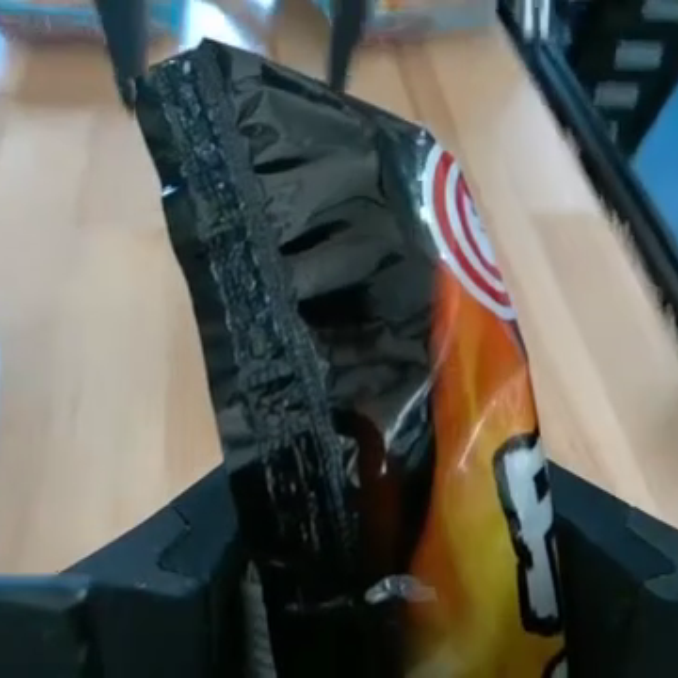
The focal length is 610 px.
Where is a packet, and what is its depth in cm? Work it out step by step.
Location: (371, 388)
Opposite edges: (214, 400), (515, 326)
Span in pixels = √((515 - 214)² + (400 - 326)²) = 310 px
Real span ≈ 3.7 cm
Depth = focal length × real span / span in pixels = 610 × 3.7 / 310 = 7.3 cm
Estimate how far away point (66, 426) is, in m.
0.234
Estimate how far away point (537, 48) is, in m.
0.440
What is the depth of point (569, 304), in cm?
29.6
